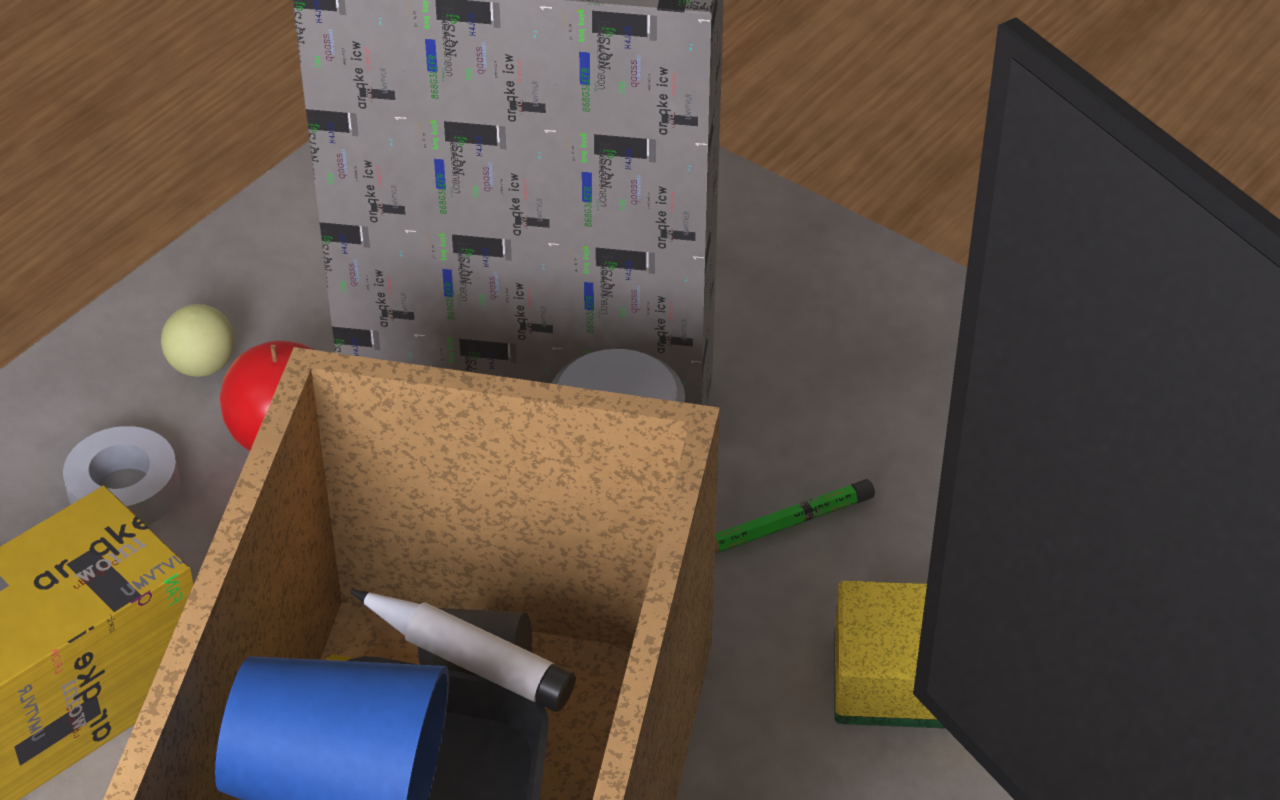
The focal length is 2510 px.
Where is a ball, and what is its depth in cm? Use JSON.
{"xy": [197, 340], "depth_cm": 136.1}
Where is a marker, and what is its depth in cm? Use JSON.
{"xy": [475, 650], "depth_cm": 108.7}
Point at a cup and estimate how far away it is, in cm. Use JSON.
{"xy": [331, 730], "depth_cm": 98.7}
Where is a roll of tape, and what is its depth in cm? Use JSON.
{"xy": [126, 455], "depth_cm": 133.4}
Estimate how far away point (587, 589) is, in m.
1.23
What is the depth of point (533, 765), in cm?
108.5
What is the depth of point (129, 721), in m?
1.22
